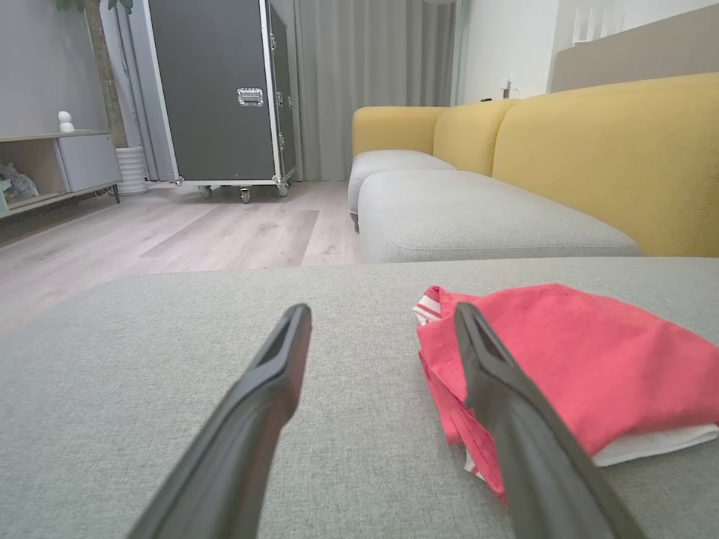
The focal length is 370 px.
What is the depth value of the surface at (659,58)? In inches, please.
42.0 in
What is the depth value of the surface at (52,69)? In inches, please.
98.1 in
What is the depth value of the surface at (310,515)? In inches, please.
7.0 in
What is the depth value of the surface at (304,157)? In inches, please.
143.0 in
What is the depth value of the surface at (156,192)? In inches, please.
121.8 in
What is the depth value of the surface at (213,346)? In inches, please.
12.1 in
